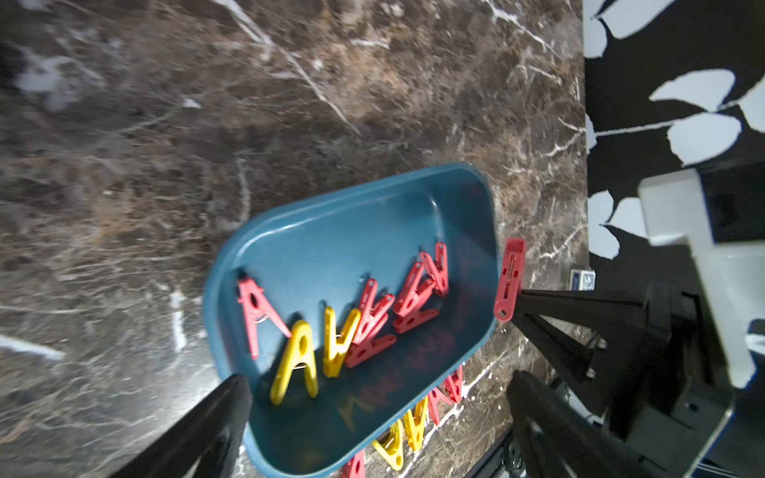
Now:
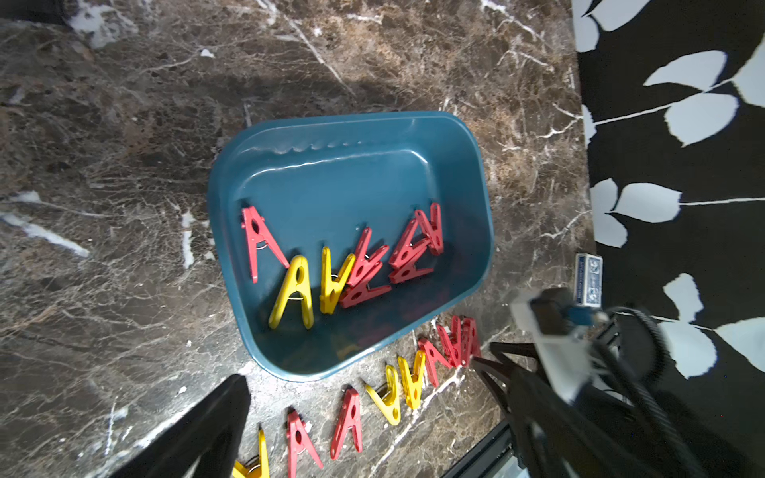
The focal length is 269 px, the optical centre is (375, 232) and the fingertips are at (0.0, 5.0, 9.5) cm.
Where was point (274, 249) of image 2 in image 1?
[274, 319]
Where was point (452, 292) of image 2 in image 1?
[461, 343]
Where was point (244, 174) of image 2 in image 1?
[242, 245]
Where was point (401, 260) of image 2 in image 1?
[406, 309]
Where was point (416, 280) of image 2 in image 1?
[421, 326]
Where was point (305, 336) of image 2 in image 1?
[308, 405]
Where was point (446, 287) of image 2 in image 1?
[454, 335]
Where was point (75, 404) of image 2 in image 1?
out of view
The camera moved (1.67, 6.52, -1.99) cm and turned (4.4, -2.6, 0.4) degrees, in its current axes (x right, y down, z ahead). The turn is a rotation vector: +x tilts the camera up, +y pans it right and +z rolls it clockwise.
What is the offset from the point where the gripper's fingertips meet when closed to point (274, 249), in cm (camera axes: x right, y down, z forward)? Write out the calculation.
In image 1: (274, 319)
Lens distortion: small
Corrected for the turn = (274, 319) rotated by (-4.4, 2.6, -0.4) degrees = (286, 342)
Shift in y = 342 - 249 = 93 px
Pixels from centre = 342 - 232 = 110 px
Depth = (focal length · move down - pixels from centre · move ahead) / shift = (269 · 6.52 - 110 · (-1.99)) / 93 = (1753.88 - (-218.9)) / 93 = 1972.78 / 93 = 21.2 cm
Right of the camera = (x - centre x) · depth / focal length = (274 - 375) · 21.2 / 269 = -8.0 cm
Down from the camera = (y - centre y) · depth / focal length = (249 - 232) · 21.2 / 269 = 1.3 cm
Offset = (right, down, depth) - fingertips = (-8.0, 1.3, 21.2) - (0.0, 5.0, 9.5) = (-8.0, -3.7, 11.7) cm
Between the fingers? no
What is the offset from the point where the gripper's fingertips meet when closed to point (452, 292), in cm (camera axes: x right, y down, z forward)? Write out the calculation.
In image 1: (461, 343)
Lens distortion: small
Corrected for the turn = (461, 343) rotated by (-4.4, 2.6, -0.4) degrees = (479, 369)
Shift in y = 369 - 292 = 77 px
Pixels from centre = 369 - 232 = 137 px
Depth = (focal length · move down - pixels from centre · move ahead) / shift = (269 · 6.52 - 137 · (-1.99)) / 77 = (1753.88 - (-272.63)) / 77 = 2026.51 / 77 = 26.3 cm
Right of the camera ≈ 7.5 cm
Down from the camera ≈ 5.5 cm
Offset = (right, down, depth) - fingertips = (7.5, 5.5, 26.3) - (0.0, 5.0, 9.5) = (7.5, 0.5, 16.8) cm
Between the fingers? no
